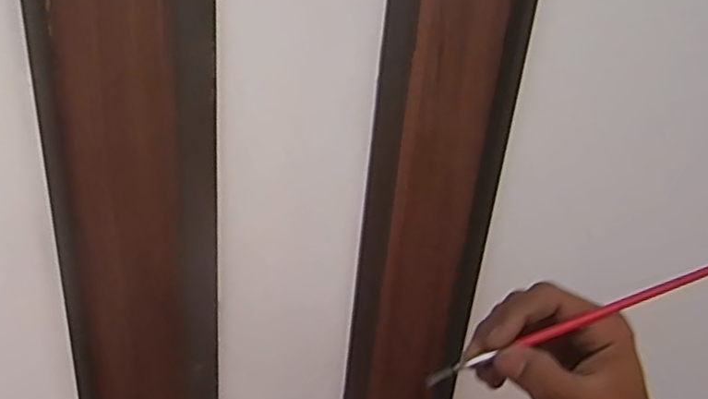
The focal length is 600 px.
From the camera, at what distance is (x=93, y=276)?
408 mm

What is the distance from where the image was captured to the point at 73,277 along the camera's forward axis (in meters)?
0.402

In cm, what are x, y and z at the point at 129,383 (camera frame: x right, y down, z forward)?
(-17.0, 13.9, 45.7)

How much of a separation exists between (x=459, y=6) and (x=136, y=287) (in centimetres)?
29.2

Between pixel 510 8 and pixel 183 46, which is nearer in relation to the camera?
pixel 183 46

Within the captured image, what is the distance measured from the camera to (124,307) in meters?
0.428

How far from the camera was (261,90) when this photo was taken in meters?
0.379

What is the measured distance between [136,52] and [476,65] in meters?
0.222

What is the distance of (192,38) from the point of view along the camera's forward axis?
0.359 m

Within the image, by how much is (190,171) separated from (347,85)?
0.116 metres

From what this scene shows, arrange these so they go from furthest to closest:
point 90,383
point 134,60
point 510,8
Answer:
point 90,383 → point 510,8 → point 134,60

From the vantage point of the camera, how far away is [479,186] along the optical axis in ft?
1.504

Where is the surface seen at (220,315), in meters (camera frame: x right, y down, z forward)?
(-0.099, 0.086, 0.447)

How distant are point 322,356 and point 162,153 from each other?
21.2 centimetres

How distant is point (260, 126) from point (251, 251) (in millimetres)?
94

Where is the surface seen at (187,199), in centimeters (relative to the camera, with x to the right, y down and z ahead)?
(-11.0, 0.0, 40.2)

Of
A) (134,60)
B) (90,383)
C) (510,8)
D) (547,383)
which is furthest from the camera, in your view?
(90,383)

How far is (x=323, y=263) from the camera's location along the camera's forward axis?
0.454 meters

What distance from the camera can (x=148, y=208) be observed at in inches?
15.70

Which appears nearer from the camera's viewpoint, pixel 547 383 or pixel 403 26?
pixel 547 383

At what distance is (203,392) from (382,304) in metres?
0.158

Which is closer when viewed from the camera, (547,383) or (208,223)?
(547,383)

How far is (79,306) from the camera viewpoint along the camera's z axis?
412 mm
